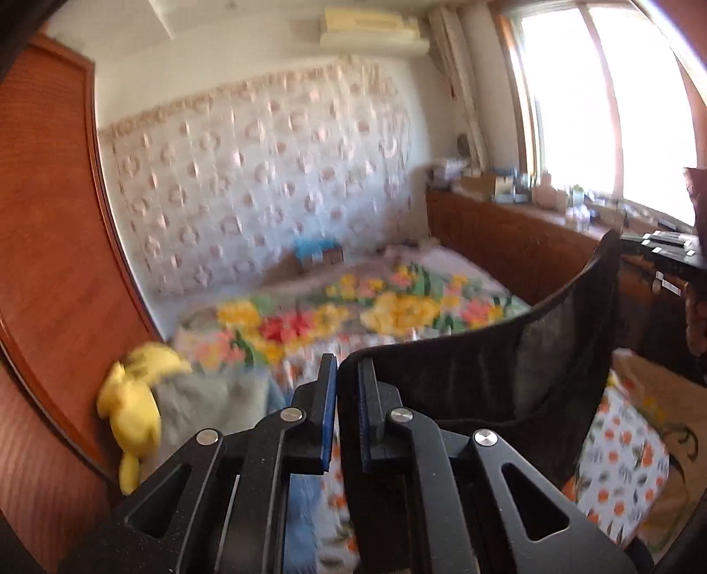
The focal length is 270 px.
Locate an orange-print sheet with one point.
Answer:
(619,464)

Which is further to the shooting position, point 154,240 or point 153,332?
point 154,240

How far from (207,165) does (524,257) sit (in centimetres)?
212.4

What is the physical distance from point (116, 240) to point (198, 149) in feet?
3.36

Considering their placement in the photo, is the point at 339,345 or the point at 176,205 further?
the point at 176,205

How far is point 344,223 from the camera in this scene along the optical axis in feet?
6.71

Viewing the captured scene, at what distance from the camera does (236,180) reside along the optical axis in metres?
1.65

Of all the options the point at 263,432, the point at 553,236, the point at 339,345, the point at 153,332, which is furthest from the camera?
the point at 553,236

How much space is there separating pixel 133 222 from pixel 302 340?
1.63 m

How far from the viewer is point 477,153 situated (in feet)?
5.63

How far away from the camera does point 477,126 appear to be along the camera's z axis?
162.9 centimetres

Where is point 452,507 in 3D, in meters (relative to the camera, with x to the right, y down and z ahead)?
(0.022, 0.044, 0.042)

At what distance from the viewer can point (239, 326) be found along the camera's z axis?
42.59 inches

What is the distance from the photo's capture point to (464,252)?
1930 mm

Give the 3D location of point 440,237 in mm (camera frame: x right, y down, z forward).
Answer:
(783, -500, 2164)

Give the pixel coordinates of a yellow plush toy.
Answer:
[133, 398]

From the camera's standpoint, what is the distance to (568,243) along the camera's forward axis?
104.8cm

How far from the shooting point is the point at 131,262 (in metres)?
1.58

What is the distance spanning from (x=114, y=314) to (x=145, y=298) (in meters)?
1.25
